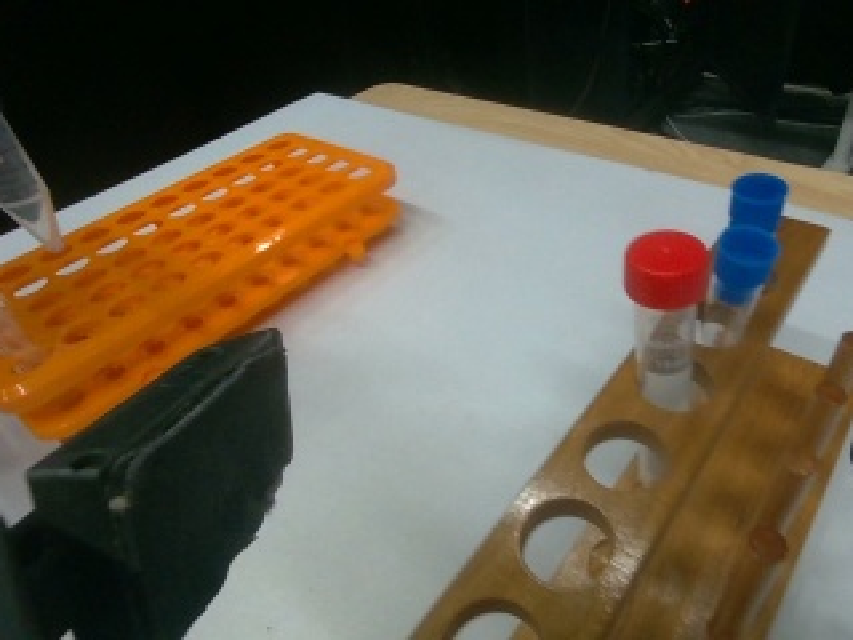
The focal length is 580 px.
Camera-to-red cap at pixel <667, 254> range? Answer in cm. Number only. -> 14.3
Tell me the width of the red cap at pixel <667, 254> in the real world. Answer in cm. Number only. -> 2.0
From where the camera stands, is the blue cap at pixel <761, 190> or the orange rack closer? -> blue cap
